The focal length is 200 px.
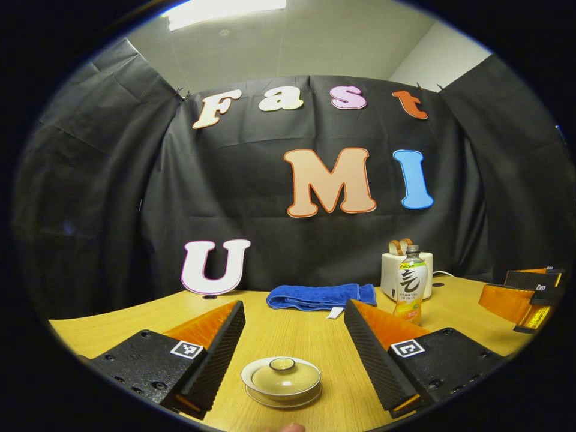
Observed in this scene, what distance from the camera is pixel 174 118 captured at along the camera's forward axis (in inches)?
35.39

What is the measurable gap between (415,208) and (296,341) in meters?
0.691

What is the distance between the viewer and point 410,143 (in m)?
0.685

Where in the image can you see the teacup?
(281, 382)

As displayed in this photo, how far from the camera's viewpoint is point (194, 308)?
0.465 m

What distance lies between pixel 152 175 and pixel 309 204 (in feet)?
2.577

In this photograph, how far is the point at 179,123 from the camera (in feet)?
2.938

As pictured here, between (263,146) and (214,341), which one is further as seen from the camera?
(263,146)

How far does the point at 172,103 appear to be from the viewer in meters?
0.874

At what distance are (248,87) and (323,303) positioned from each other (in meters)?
1.287

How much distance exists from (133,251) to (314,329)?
0.766 m

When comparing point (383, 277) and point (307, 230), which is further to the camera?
point (307, 230)

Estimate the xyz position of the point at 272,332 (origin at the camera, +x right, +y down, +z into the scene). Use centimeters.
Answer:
(-3.6, 29.0, 35.1)

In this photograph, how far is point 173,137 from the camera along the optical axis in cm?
87.1

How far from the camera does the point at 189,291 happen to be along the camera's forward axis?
2.123 feet

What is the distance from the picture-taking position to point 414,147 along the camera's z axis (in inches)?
26.75

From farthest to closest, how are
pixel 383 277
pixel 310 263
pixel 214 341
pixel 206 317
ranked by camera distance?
1. pixel 310 263
2. pixel 383 277
3. pixel 206 317
4. pixel 214 341

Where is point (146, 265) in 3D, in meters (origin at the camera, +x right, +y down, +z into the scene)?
(-0.651, 0.252, 0.674)
